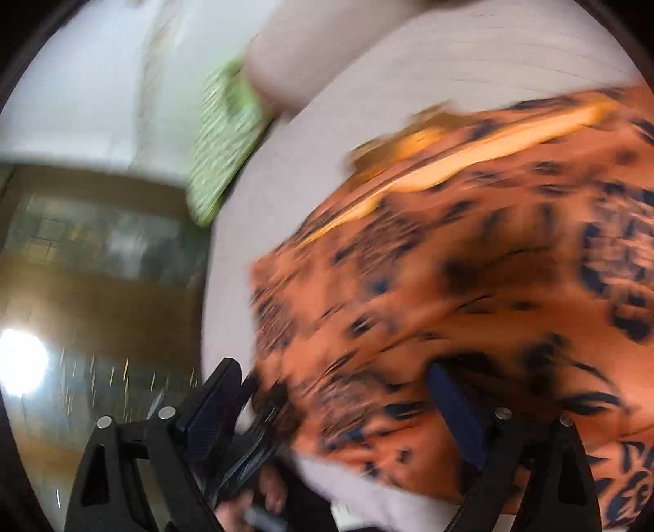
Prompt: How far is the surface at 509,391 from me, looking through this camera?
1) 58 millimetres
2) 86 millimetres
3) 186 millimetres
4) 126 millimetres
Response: 2) 86 millimetres

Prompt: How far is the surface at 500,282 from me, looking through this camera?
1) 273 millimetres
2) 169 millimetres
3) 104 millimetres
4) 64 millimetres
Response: 3) 104 millimetres

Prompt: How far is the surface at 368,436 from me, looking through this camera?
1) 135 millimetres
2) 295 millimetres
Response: 1) 135 millimetres

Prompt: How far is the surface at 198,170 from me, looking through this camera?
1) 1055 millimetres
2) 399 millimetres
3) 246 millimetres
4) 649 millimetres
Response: 4) 649 millimetres

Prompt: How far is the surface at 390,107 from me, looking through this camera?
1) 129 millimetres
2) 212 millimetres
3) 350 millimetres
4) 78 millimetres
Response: 2) 212 millimetres

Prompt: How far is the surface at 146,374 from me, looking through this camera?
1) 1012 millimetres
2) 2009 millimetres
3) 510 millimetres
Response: 1) 1012 millimetres

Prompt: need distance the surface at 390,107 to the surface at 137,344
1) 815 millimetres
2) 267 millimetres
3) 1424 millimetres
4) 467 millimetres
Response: 3) 1424 millimetres

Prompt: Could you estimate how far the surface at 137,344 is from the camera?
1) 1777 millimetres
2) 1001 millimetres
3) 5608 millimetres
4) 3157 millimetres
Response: 2) 1001 millimetres

